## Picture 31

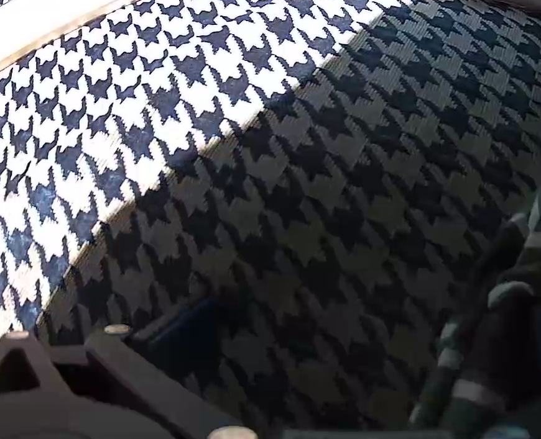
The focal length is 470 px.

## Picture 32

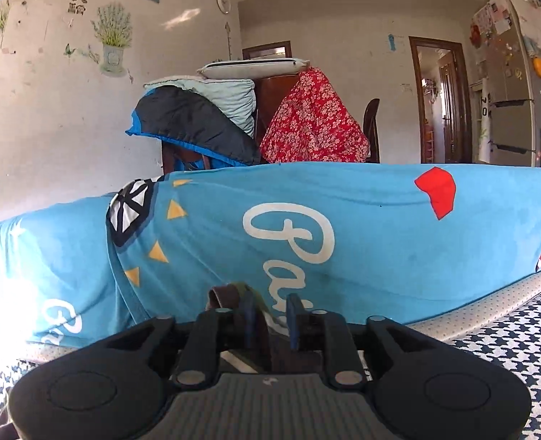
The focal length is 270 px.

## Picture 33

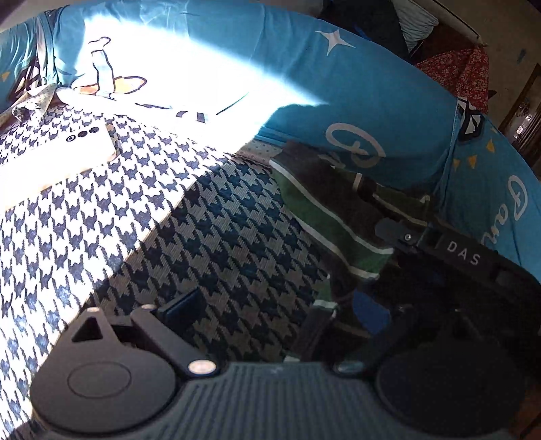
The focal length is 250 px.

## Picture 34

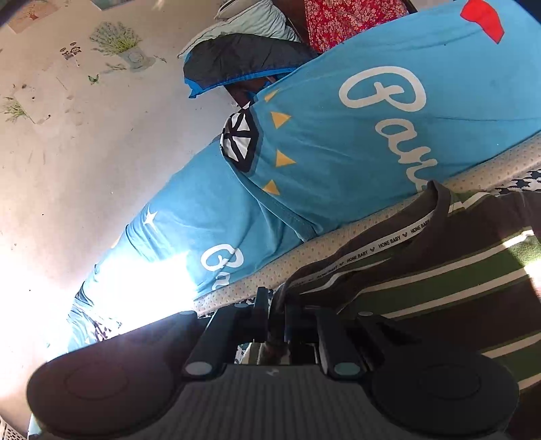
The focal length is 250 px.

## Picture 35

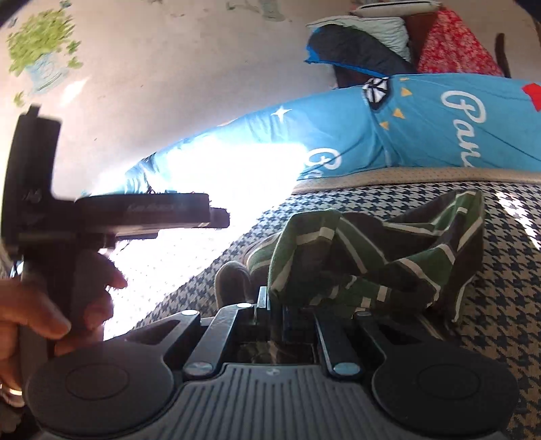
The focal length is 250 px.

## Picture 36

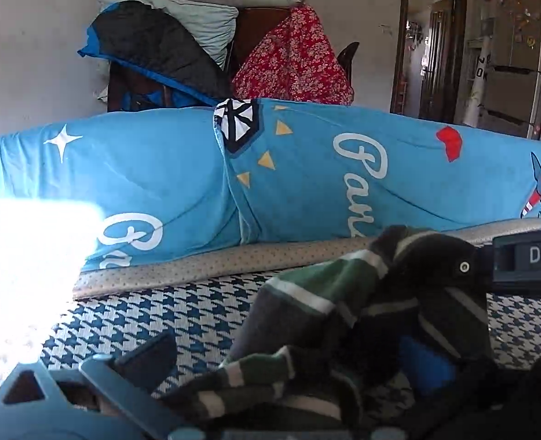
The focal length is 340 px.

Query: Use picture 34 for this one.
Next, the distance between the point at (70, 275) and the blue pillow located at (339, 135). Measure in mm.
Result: around 971 mm
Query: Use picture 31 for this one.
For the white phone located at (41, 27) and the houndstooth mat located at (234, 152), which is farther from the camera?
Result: the white phone
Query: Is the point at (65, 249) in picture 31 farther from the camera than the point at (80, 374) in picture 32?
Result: yes
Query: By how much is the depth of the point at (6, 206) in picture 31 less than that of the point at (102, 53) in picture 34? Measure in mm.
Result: 616 mm
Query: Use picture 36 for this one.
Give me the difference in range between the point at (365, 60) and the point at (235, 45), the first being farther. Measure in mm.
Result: around 2332 mm
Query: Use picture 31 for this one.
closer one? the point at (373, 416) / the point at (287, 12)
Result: the point at (373, 416)
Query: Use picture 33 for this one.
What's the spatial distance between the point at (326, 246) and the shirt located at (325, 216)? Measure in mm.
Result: around 28 mm
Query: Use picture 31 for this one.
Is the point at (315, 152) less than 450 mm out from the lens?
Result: yes
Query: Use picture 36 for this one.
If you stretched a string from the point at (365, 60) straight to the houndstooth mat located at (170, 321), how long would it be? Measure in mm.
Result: around 3896 mm
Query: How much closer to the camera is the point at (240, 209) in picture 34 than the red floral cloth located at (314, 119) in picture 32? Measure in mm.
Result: 671 mm
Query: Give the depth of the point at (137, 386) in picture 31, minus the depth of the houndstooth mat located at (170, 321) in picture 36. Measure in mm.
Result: -222 mm
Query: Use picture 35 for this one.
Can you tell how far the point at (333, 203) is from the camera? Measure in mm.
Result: around 406 mm
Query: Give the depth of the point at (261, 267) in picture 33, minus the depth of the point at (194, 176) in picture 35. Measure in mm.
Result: -471 mm
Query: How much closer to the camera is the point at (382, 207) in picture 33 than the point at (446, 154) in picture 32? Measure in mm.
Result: 3248 mm
